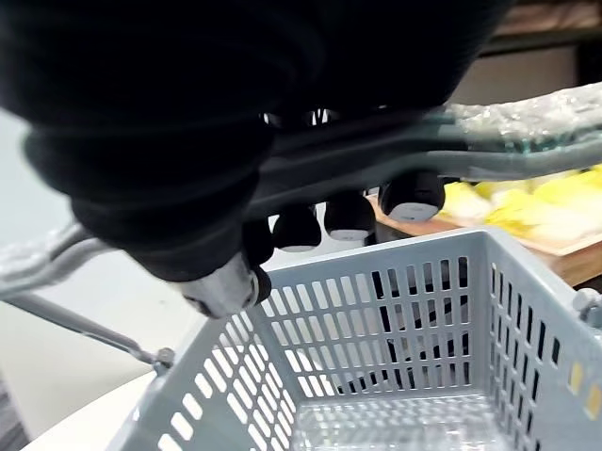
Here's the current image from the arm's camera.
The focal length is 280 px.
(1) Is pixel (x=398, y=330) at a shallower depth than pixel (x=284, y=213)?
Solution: no
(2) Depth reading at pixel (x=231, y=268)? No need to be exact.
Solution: Its depth is about 8 centimeters.
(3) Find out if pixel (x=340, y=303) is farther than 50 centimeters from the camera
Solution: no
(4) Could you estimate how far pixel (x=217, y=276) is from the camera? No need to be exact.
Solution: That's 8 centimeters.
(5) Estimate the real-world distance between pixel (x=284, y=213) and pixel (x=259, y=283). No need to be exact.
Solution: I'd say 3 centimeters.
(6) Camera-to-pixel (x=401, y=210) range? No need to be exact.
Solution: It's 9 centimeters away.
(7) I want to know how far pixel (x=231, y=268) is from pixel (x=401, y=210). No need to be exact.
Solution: Looks like 6 centimeters.
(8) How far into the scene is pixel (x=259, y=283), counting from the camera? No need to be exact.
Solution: Estimated at 10 centimeters.
